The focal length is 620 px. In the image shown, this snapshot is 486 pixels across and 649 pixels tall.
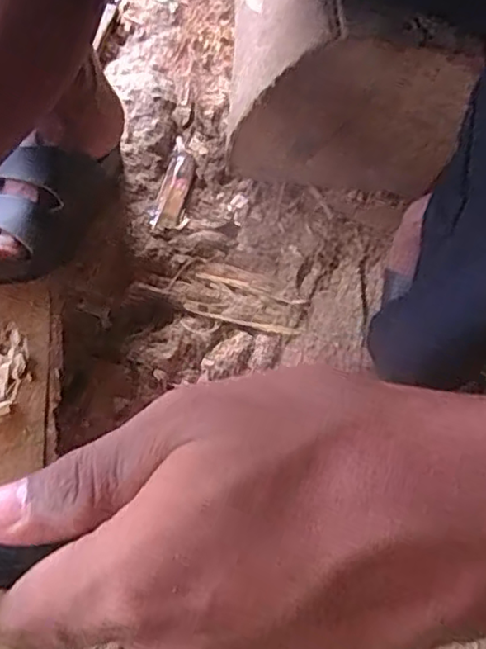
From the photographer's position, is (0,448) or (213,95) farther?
(213,95)

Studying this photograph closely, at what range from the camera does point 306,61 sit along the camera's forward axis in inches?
19.41

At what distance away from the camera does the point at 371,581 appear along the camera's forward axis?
0.139 metres

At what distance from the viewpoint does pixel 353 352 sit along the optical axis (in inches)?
21.77

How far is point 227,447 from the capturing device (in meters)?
0.143

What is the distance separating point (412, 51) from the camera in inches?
18.98

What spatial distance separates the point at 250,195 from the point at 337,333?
0.168 m

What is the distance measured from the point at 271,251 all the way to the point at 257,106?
0.440ft

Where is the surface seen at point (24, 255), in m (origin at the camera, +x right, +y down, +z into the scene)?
(-0.165, -0.052, 0.447)

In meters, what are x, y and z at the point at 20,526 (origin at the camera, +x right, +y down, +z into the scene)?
(-0.057, 0.051, 0.153)

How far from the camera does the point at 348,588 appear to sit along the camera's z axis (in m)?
0.138

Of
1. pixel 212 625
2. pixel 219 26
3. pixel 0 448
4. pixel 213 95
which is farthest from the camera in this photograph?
pixel 219 26

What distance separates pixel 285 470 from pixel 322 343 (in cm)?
41.8

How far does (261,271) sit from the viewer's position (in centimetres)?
58.0

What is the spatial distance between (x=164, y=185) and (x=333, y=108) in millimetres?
179

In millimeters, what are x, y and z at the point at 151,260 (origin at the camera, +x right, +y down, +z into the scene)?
(-84, -59, 548)

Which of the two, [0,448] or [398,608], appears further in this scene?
[0,448]

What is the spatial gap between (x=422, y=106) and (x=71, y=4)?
30.4cm

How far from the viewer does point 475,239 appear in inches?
12.94

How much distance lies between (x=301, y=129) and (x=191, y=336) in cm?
20.9

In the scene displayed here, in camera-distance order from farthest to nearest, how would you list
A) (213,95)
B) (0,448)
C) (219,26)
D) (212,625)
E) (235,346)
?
1. (219,26)
2. (213,95)
3. (235,346)
4. (0,448)
5. (212,625)

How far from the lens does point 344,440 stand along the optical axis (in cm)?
14.2

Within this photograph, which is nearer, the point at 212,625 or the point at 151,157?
the point at 212,625
